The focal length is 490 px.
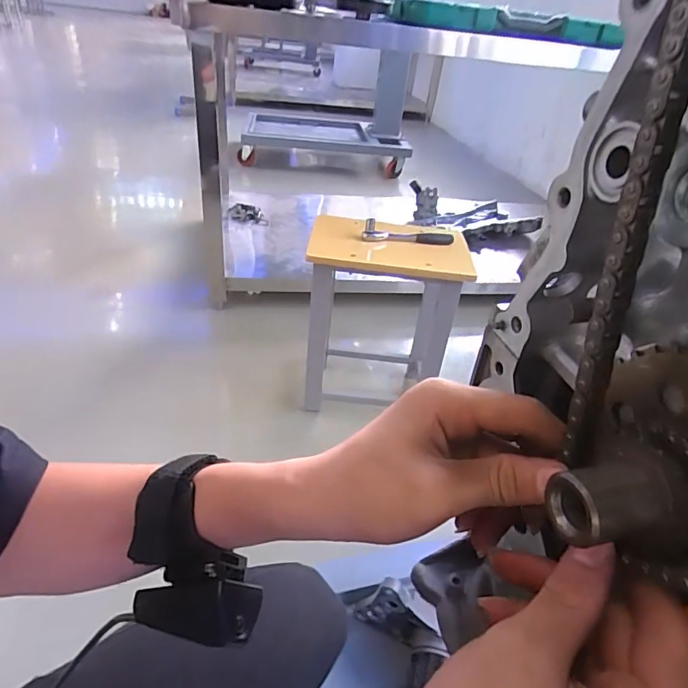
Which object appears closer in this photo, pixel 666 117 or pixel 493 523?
pixel 666 117

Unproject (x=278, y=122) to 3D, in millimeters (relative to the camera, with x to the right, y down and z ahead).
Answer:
(-364, -1226, 2713)

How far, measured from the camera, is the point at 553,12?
109.7 centimetres

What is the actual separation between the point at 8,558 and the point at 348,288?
1286 millimetres

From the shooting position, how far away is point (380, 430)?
0.227 meters

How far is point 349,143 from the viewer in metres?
2.562

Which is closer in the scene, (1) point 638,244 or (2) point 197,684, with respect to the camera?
(1) point 638,244

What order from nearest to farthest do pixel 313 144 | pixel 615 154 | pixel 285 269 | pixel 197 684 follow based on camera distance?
1. pixel 615 154
2. pixel 197 684
3. pixel 285 269
4. pixel 313 144

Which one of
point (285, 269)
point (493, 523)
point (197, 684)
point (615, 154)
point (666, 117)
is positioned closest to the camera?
point (666, 117)

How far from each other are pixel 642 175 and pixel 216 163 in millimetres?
2218

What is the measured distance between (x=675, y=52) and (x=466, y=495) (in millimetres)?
168

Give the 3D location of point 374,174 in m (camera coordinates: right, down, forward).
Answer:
(0.172, -0.954, 2.760)

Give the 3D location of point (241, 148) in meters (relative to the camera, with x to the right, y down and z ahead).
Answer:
(-0.533, -1.015, 2.541)

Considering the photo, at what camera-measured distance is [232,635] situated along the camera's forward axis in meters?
0.250

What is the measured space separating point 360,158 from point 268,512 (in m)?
2.743

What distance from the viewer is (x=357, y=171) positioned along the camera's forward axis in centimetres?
281.4

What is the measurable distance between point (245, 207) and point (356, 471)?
169.5 cm

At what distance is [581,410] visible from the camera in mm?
193

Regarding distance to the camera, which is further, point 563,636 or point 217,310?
point 217,310

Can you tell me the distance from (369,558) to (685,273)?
2.044 ft

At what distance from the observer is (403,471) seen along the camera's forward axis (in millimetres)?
207

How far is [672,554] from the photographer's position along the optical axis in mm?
165

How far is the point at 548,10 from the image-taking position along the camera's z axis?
43.23 inches
